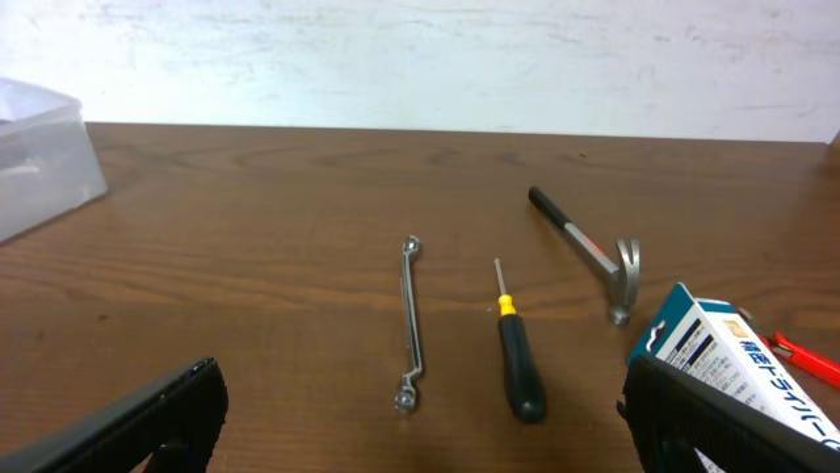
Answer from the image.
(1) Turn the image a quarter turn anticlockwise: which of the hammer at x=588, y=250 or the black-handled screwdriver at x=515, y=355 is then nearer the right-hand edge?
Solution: the black-handled screwdriver
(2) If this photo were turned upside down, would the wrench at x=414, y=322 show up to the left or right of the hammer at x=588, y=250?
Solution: right
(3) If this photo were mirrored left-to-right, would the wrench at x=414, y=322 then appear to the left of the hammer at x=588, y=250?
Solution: no
